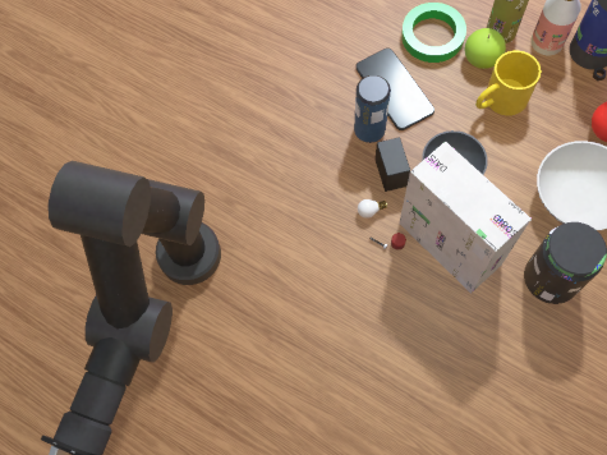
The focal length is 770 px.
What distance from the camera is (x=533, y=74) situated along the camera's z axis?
127.0 centimetres

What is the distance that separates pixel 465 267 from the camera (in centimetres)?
114.2

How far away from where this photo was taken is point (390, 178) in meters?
1.22

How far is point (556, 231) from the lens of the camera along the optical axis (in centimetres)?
108.1

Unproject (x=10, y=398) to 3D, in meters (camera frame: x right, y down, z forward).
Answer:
(-0.444, 0.259, 1.167)

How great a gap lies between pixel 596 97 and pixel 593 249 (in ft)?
1.19

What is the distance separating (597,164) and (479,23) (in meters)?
0.33

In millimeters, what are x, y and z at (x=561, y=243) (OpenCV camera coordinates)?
(354, 22, 1075)

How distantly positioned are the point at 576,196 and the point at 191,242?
623 millimetres

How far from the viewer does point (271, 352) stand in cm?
117.9

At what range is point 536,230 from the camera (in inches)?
48.55

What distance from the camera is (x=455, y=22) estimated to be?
1350mm

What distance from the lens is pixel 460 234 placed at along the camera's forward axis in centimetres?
107.1

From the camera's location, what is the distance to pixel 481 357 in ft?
3.82

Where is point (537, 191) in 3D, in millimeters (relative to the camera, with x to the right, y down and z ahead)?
(376, -59, 1257)

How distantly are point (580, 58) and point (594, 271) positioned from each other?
43.9 cm
